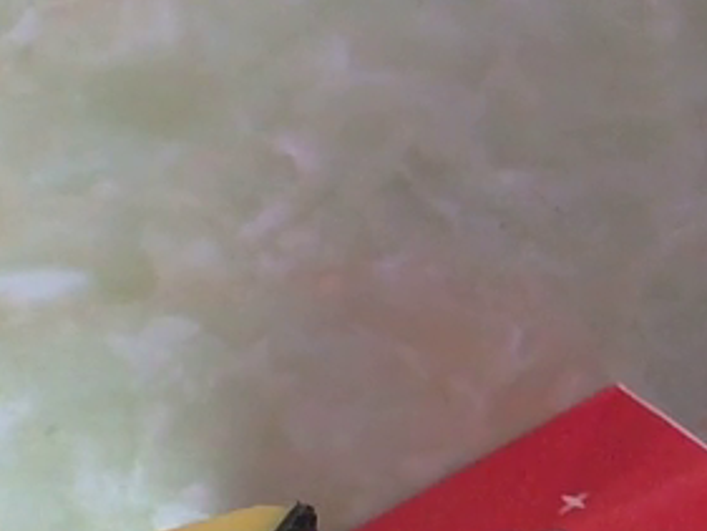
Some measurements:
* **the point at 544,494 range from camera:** 20.3 cm
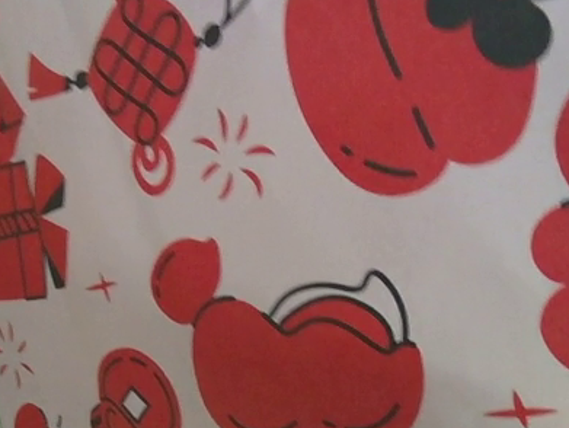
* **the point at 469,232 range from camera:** 11.5 cm
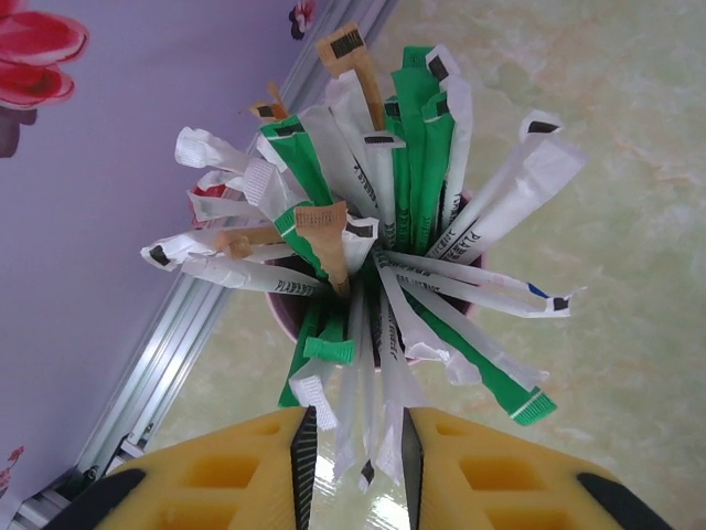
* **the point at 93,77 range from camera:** 22.0 cm
